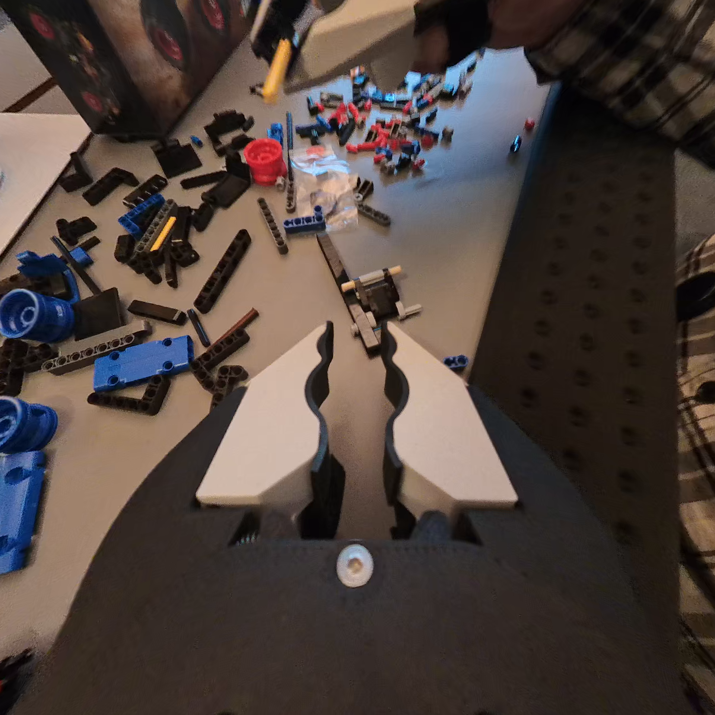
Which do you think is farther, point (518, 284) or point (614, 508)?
point (518, 284)

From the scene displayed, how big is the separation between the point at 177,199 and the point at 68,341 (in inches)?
5.46

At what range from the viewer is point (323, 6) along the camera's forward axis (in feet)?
0.495

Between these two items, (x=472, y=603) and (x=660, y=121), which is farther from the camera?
(x=660, y=121)

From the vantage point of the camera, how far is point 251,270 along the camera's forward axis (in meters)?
0.217

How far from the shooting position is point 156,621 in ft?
0.142

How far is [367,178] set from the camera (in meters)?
0.252

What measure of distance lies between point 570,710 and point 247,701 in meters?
0.039

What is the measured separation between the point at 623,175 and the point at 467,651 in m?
0.297

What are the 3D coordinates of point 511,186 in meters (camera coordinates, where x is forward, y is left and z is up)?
(0.241, -0.124, 0.138)

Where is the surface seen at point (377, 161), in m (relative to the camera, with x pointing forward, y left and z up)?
(0.257, -0.017, 0.168)

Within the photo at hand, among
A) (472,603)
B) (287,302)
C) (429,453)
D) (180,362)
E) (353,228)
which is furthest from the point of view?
(353,228)

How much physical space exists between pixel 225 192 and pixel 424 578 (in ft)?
0.954

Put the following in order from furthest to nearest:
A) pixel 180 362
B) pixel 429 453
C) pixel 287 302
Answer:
pixel 287 302, pixel 180 362, pixel 429 453

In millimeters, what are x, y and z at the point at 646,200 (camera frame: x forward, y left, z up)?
(202, -194, 106)

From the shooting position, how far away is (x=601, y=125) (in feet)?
0.774

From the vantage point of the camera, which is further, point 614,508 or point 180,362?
point 180,362

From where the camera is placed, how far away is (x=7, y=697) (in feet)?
0.392

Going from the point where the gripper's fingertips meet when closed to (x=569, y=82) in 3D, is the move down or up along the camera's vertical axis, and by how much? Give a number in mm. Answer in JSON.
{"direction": "up", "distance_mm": 201}

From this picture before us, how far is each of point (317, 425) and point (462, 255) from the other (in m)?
0.184

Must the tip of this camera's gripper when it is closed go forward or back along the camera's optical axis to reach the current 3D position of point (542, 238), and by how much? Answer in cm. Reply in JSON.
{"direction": "forward", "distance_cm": 4.1}

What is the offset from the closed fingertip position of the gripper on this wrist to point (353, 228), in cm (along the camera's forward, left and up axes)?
(7.9, 0.3, 8.4)

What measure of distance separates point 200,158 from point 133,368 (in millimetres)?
208

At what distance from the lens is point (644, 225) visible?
194mm

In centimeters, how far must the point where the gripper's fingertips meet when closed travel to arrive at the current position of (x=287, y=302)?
7.5

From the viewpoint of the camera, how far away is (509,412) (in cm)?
14.9

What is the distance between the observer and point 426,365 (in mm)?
104
